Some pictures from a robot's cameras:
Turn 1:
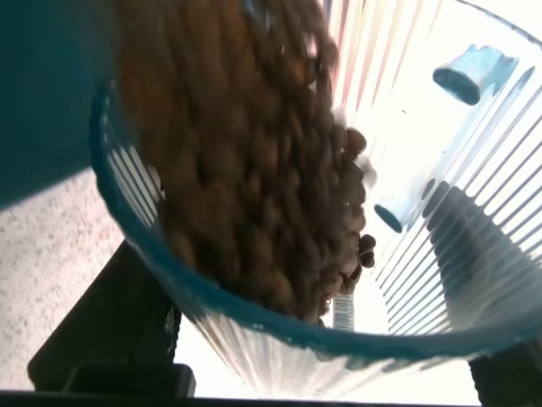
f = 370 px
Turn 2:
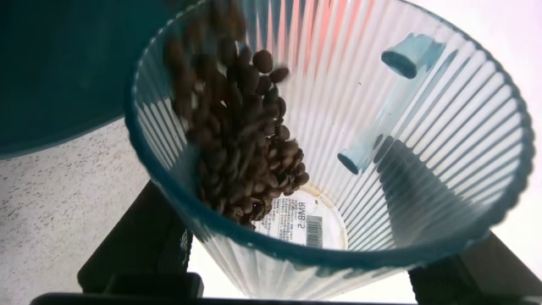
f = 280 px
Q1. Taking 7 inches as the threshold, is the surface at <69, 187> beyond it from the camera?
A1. Yes.

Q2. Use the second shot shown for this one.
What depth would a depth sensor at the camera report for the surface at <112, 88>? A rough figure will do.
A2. 4 inches.

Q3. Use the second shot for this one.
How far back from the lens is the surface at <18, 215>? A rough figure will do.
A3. 9 inches.

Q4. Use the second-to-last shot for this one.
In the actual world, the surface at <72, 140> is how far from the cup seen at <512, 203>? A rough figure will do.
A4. 5 inches.

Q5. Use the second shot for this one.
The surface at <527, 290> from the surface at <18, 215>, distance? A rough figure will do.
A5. 13 inches.

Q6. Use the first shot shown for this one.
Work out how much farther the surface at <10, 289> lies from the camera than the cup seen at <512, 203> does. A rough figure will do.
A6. 6 inches.

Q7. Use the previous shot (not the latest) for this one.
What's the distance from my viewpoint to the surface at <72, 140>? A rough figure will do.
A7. 4 inches.

